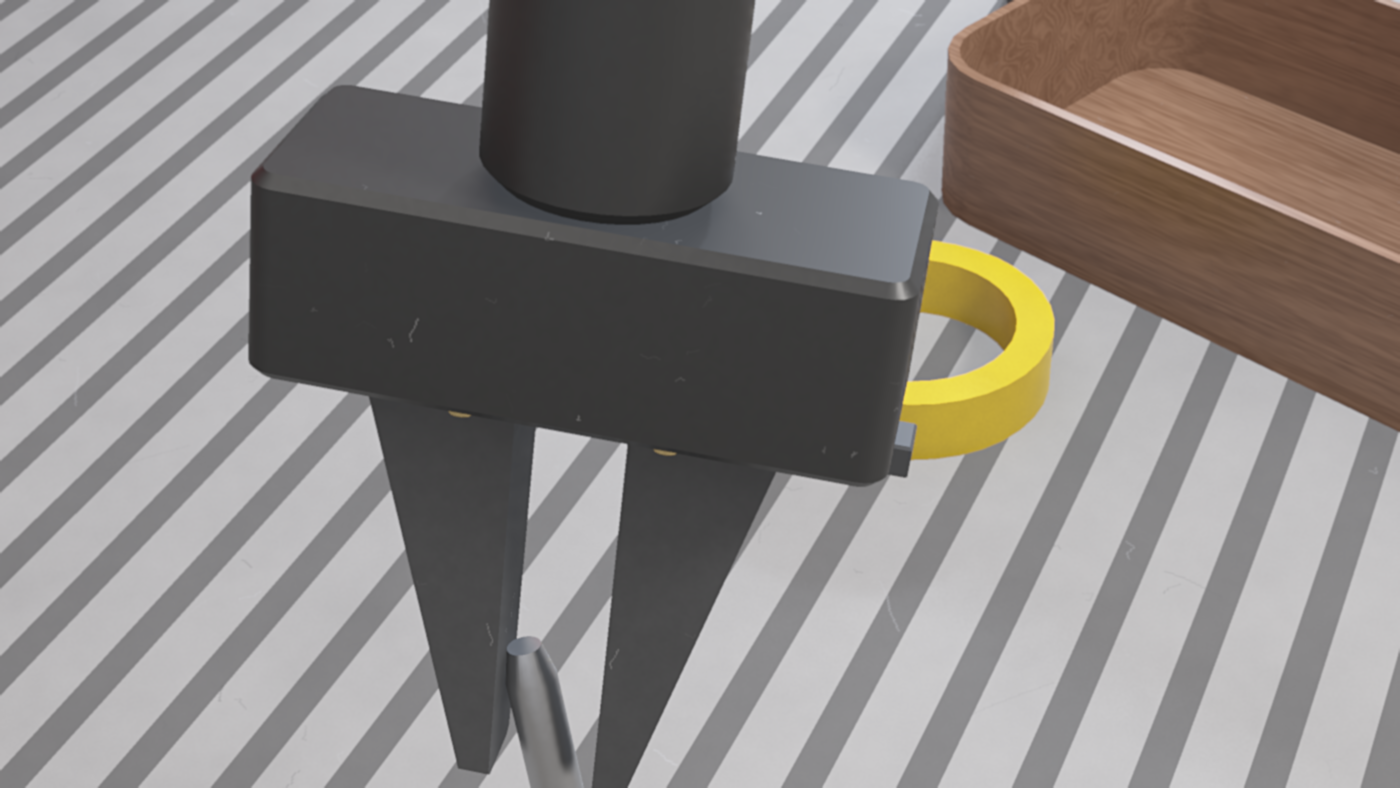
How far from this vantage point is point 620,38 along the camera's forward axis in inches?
13.23

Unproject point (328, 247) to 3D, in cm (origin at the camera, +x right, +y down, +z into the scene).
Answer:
(-5.8, -2.3, 35.9)

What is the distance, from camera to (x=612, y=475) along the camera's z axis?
788 millimetres

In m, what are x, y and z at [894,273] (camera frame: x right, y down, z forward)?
(0.029, -0.018, 0.350)

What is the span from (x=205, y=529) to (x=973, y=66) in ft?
1.159

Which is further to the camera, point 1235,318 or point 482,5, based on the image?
point 482,5

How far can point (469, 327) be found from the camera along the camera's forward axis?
361 millimetres

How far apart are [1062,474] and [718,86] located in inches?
18.01

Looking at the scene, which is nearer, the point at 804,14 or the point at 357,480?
the point at 357,480

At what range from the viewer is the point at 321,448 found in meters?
0.804

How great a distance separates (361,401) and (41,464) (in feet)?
0.368

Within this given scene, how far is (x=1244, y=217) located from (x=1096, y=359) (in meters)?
0.074

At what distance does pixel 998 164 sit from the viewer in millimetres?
881

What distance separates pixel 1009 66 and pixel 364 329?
0.604 metres

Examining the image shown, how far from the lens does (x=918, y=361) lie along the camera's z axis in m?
0.837

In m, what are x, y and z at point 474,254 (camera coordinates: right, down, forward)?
(-0.035, -0.021, 0.355)

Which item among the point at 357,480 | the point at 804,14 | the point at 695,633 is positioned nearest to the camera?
the point at 695,633

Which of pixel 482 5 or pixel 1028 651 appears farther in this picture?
pixel 482 5

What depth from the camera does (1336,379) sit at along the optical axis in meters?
0.807

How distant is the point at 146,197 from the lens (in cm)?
93.9

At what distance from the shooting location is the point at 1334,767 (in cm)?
67.2

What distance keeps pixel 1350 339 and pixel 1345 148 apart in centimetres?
17.4

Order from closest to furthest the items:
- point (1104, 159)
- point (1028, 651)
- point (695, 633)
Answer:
point (695, 633)
point (1028, 651)
point (1104, 159)
